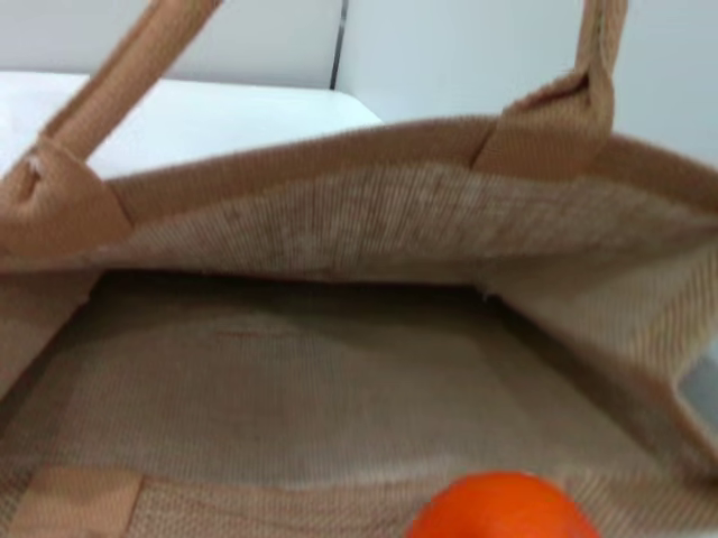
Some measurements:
Input: Depth to point (x=261, y=44), please. [mm] No need to be exact. Number only.
Output: 750
Input: In this picture, how far from the camera is point (x=198, y=72), in mm? No need to be exact. Number only.
Output: 740
Input: If I'm looking through this camera, how far away is point (x=218, y=53), in mm? No need to be exact. Number only.
Output: 737
Input: what's the real distance point (x=261, y=44) to point (x=198, y=72)
[mm] No need to be exact. Number only.
Output: 76
